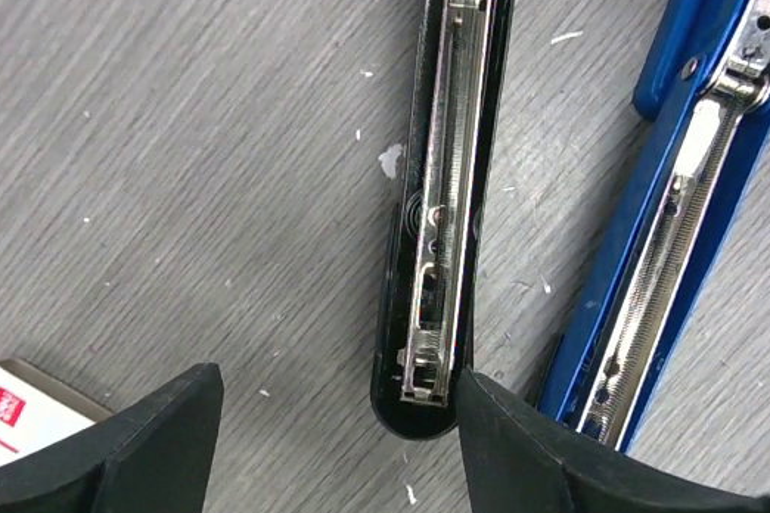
**Question:** What advance is still needed to bring the fingertips level with the blue stapler (inches)? Number only.
**Answer:** 2.8

**Question:** What lateral offset separates the red label @ (6, 407) from the gripper's fingertips (inches)? Number only. Positive means right.
**Answer:** -3.9

**Question:** Which way is the blue stapler from the fingertips, left or right, and how far (inches)? Number only. Positive means right.
**Answer:** 4.1

**Question:** Determine the axial distance between the fingertips and the red label @ (6, 407). [inches] Number only.
**Answer:** 0.2

